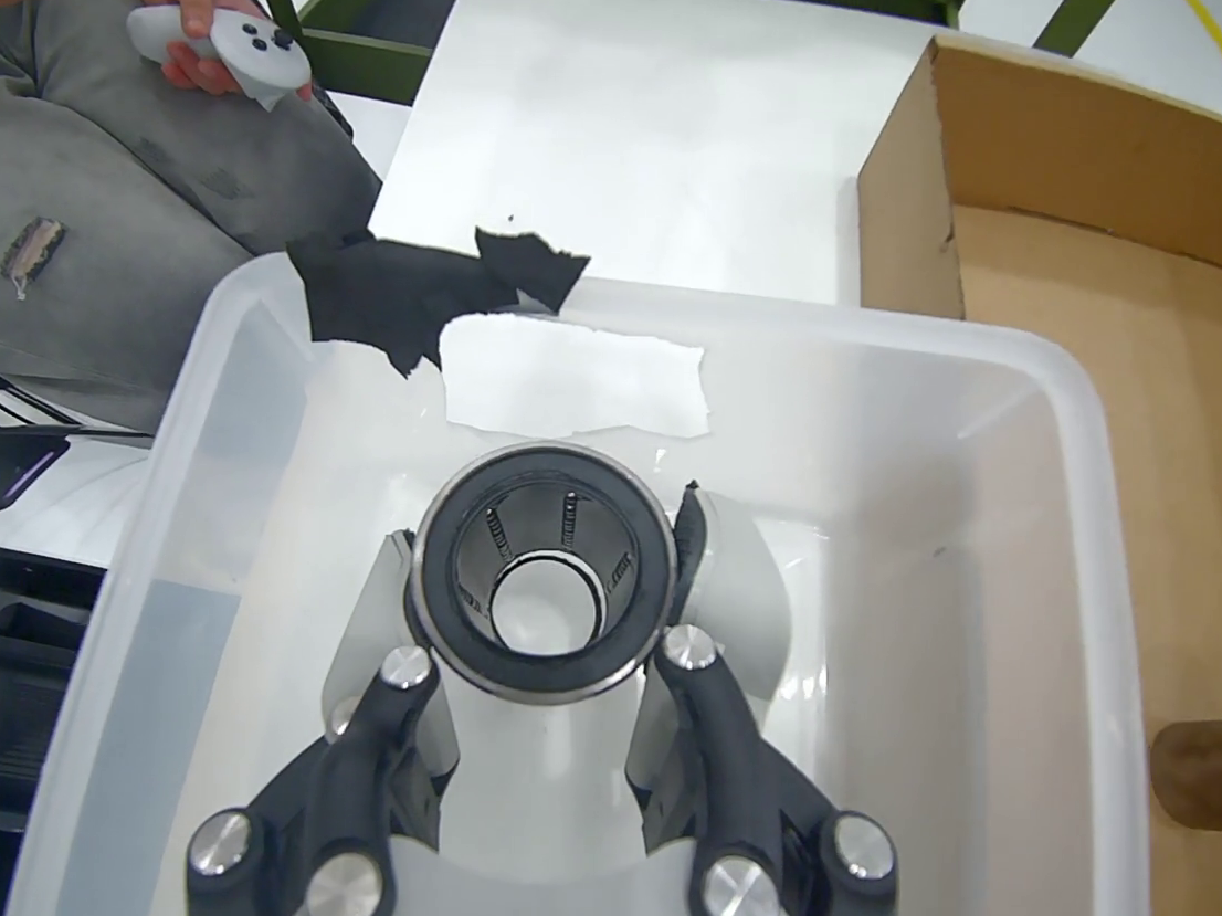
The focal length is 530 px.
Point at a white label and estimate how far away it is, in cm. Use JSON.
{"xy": [576, 375], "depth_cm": 13.9}
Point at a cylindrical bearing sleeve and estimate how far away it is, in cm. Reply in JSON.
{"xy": [452, 602], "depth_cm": 10.4}
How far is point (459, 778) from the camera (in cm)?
17.8
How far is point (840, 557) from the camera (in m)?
0.191
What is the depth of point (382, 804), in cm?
6.9
